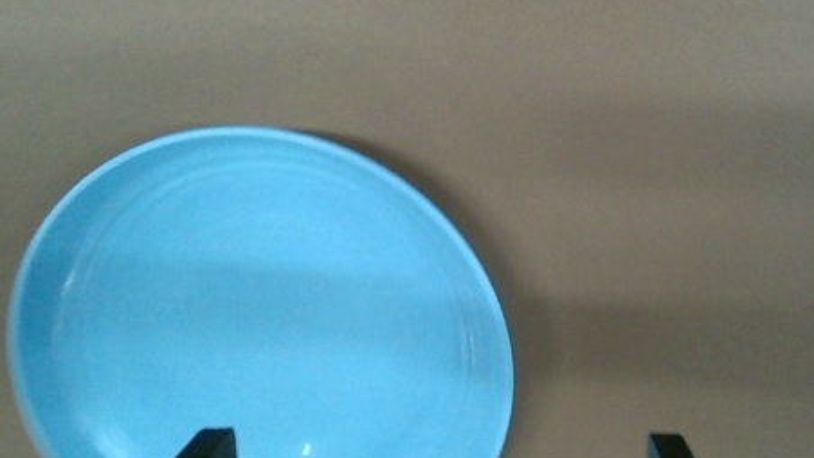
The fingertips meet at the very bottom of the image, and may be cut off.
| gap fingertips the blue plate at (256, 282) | 148 mm |
